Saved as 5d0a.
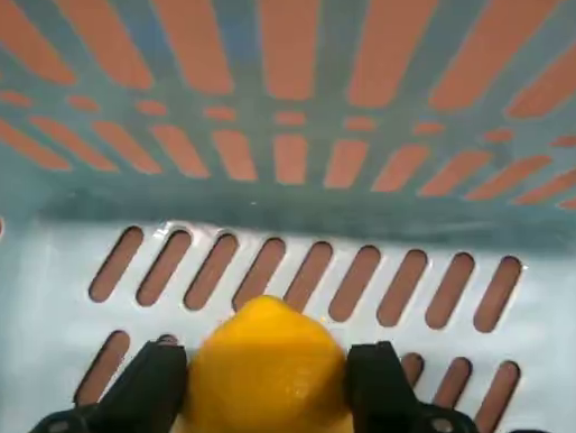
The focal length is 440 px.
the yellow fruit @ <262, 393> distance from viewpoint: 5 inches
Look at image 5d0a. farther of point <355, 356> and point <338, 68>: Point <355, 356>
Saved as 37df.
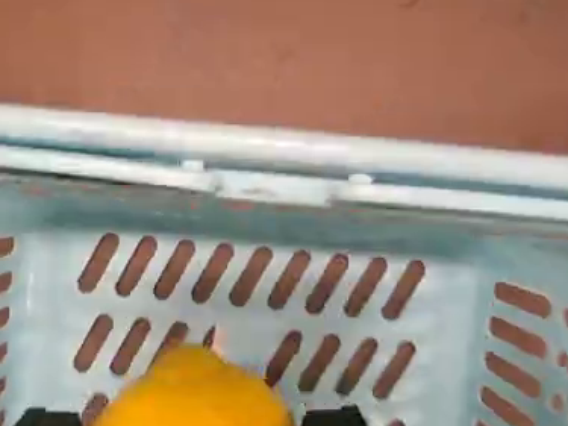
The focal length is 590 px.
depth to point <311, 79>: 13 inches
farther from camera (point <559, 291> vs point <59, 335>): Point <59, 335>
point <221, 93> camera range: 13 inches
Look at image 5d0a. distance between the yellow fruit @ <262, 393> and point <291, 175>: 3 inches
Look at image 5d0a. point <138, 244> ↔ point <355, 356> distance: 5 inches
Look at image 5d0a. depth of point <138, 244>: 8 inches
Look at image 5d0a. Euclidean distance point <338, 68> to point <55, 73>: 3 inches
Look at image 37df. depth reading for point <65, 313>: 13 inches
